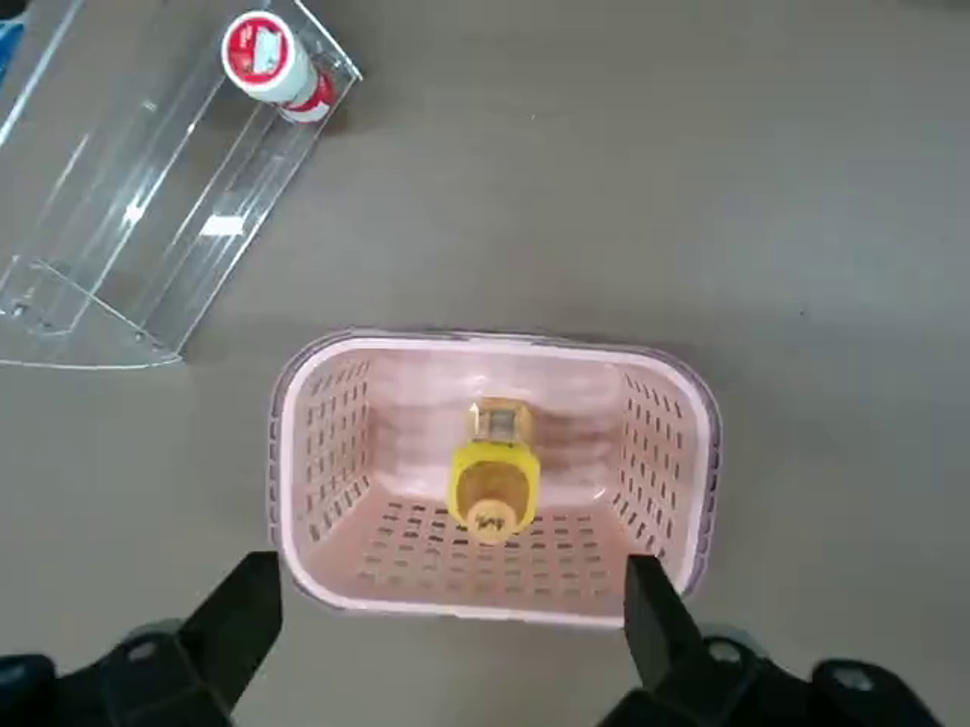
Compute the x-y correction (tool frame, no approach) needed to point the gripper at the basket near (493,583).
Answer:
Right 0.8 cm, then down 14.6 cm.
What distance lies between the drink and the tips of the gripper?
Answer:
About 22.2 cm.
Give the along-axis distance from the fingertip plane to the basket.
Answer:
About 27.3 cm.
